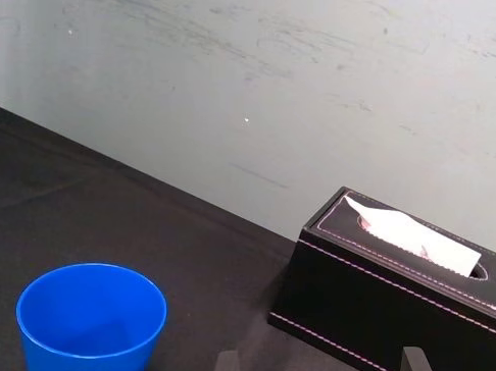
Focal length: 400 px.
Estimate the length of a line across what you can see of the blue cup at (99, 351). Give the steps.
Real size ≈ 5.5 cm
Endpoints: (28, 365), (155, 340)
Size in the image = √((155 - 28)² + (365 - 340)²) = 129 px
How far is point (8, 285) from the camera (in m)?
0.285
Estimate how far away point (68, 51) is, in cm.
78.2
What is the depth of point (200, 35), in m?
0.688
